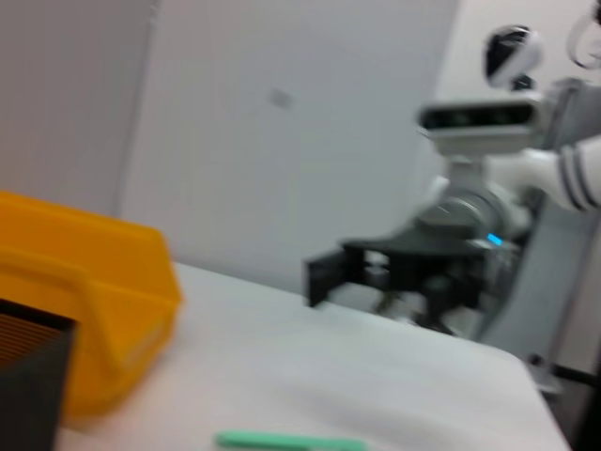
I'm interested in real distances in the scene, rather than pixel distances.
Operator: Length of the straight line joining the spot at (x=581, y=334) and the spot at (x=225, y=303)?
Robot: 2328 millimeters
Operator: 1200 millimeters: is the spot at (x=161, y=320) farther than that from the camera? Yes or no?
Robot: No
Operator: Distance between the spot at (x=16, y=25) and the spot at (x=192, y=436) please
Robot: 494 millimeters
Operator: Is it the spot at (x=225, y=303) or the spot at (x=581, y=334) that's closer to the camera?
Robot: The spot at (x=225, y=303)
